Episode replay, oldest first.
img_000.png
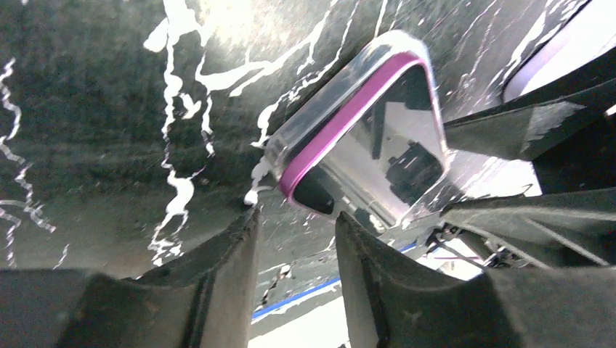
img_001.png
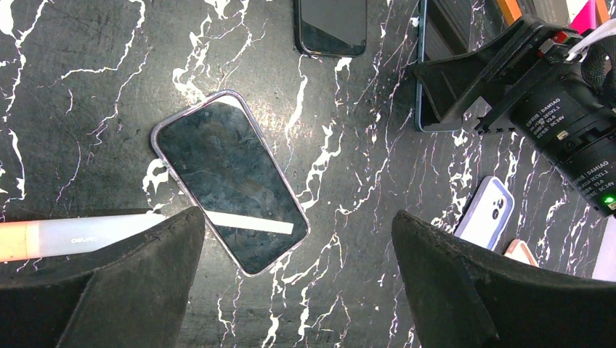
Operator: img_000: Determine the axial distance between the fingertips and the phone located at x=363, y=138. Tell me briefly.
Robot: Approx. 0.007 meters.
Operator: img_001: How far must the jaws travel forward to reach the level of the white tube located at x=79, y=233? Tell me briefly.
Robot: Roughly 0.019 meters.
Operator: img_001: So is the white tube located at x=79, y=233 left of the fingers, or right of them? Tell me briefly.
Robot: Left, I think.
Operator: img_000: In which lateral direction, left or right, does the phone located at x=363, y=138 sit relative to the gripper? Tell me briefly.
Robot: From what I can see, right.
